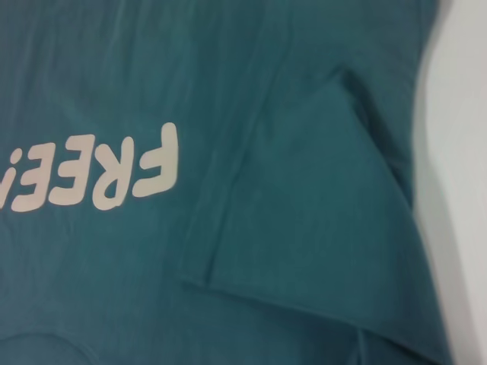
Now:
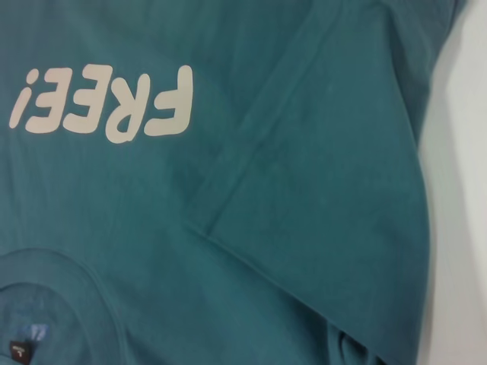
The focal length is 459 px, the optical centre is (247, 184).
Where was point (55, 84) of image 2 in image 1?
[39, 160]
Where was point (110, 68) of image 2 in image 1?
[93, 136]
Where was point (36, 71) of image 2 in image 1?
[19, 150]
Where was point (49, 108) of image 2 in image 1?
[34, 184]
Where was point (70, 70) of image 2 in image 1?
[53, 144]
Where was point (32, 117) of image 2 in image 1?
[17, 196]
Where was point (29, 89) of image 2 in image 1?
[13, 169]
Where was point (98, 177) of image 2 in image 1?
[88, 247]
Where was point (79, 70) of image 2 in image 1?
[62, 143]
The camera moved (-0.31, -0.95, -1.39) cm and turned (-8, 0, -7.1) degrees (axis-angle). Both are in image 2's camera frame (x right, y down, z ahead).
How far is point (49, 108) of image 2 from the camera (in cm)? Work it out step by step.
Same point in image 1: (34, 184)
Lens distortion: small
With the camera's turn undone = (34, 184) rotated by (8, 0, 7.1) degrees = (37, 93)
Disparity in y = 93 - 108 = -15 px
Pixels from centre = 93 - 184 = -91 px
Depth = (focal length * move down - pixels from centre * move ahead) / disparity = (459 * (-0.95) - (-91) * (-1.39)) / (-15) = (-436.05 - 126.49) / (-15) = -562.54 / (-15) = 37.5 cm
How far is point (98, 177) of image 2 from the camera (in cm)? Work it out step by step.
Same point in image 1: (88, 247)
Lens distortion: small
With the camera's turn undone = (88, 247) rotated by (8, 0, 7.1) degrees = (86, 163)
Disparity in y = 163 - 177 = -14 px
Pixels from centre = 163 - 184 = -21 px
Depth = (focal length * move down - pixels from centre * move ahead) / disparity = (459 * (-0.95) - (-21) * (-1.39)) / (-14) = (-436.05 - 29.19) / (-14) = -465.24 / (-14) = 33.2 cm
